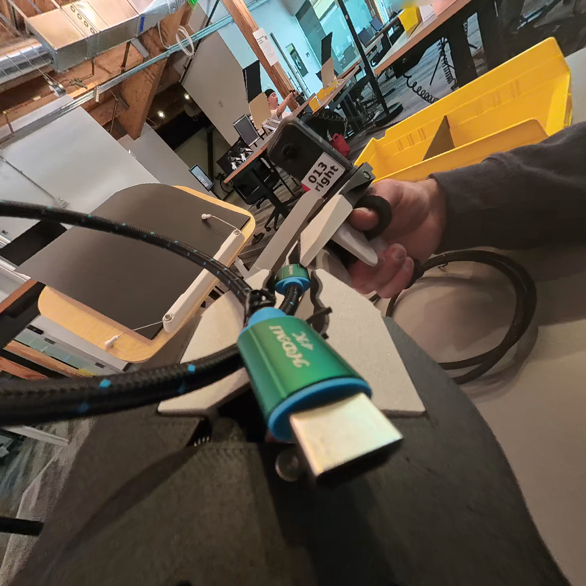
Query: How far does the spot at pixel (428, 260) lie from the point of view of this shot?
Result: 13.4 inches, roughly.
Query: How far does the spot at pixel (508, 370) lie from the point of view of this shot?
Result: 8.6 inches, roughly.
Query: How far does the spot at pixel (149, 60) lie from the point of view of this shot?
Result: 158.5 inches, roughly.
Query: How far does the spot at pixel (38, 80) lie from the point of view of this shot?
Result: 117.8 inches, roughly.
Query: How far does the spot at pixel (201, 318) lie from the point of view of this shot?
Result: 3.6 inches, roughly.
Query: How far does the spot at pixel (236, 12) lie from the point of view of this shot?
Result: 135.5 inches, roughly.
